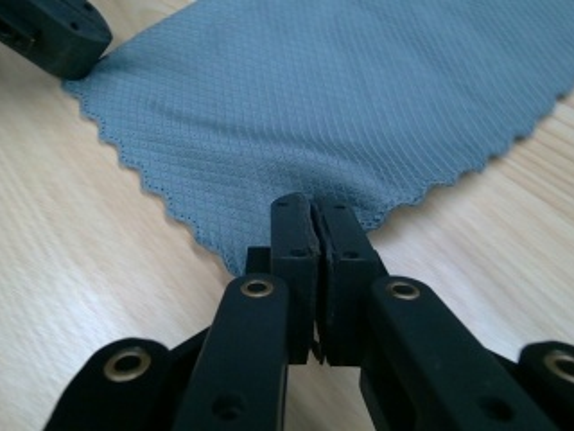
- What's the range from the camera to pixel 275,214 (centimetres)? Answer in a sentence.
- Pixel 275,214 sits 9.1 cm from the camera.
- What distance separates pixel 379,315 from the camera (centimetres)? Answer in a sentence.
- The estimated depth of pixel 379,315 from the camera is 6.8 cm.
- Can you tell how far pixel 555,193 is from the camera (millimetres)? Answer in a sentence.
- From where the picture was taken, pixel 555,193 is about 126 mm away.
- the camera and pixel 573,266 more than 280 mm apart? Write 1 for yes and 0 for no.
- 0
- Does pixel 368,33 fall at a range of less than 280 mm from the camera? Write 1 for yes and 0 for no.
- 1
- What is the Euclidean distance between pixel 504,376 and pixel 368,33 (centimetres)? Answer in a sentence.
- Going straight from pixel 504,376 to pixel 368,33 covers 13.9 cm.
